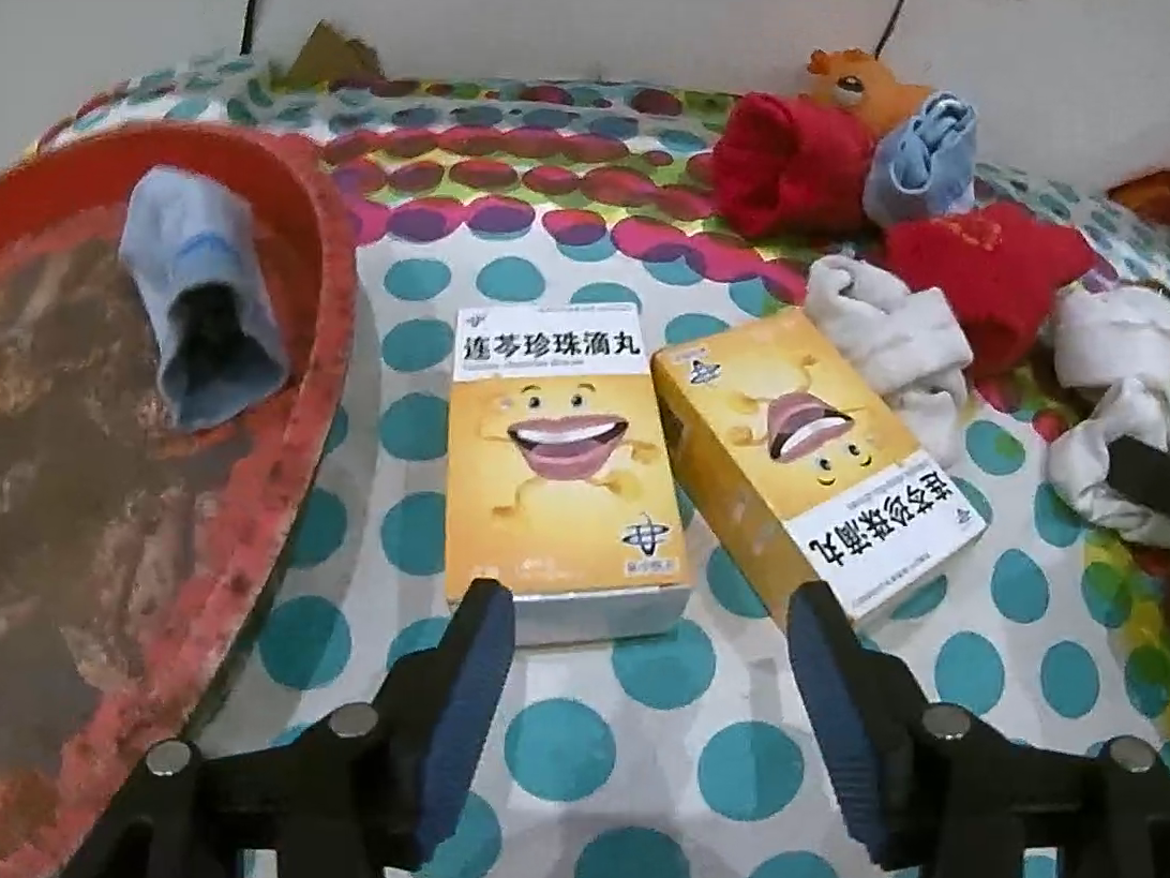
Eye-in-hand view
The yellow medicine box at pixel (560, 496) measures 5 cm across.
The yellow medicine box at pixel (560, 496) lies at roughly 14 cm from the camera.
